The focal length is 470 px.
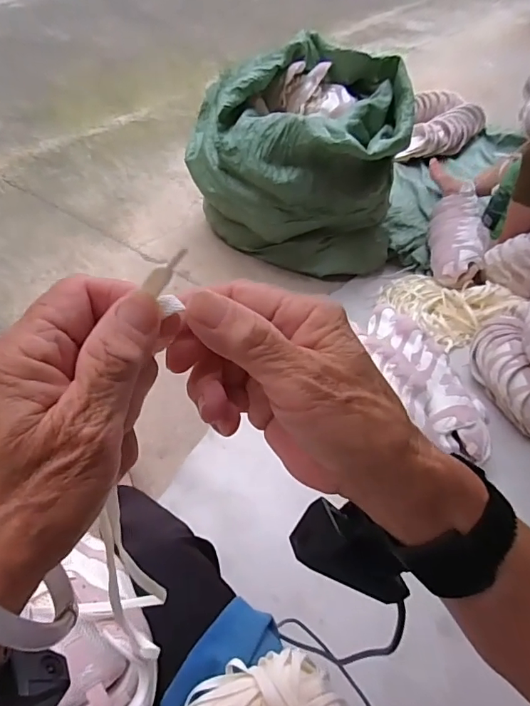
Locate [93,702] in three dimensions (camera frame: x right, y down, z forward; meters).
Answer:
(-0.159, 0.323, 0.417)

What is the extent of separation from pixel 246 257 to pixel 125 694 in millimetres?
1295

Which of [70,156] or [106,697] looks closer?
[106,697]

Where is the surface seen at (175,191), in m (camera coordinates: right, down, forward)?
(-0.353, -0.628, 1.820)

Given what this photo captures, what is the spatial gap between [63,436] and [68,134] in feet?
7.815

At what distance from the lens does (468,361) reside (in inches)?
50.98

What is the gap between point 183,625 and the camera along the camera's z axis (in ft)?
1.572

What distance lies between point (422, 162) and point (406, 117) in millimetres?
850

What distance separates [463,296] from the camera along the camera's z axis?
1403 millimetres

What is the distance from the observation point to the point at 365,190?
1379 millimetres

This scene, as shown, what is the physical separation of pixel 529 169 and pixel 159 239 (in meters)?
1.103

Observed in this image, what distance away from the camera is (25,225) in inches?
63.42

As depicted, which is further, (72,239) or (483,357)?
(72,239)

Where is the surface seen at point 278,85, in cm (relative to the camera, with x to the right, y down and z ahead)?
(3.2, -79.2, 142.9)

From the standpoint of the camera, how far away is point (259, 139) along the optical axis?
1227 millimetres

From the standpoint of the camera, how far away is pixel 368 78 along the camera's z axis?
4.782ft

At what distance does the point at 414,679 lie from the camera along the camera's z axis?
79.3cm

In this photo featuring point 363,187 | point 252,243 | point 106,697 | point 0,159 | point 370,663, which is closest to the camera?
point 106,697

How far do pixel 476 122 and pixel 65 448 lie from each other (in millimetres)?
2643

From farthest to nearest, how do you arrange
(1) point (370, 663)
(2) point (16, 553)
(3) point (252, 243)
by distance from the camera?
(3) point (252, 243), (1) point (370, 663), (2) point (16, 553)

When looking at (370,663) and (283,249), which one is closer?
(370,663)

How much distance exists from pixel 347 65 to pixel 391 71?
13.0 centimetres

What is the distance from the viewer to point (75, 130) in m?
2.153
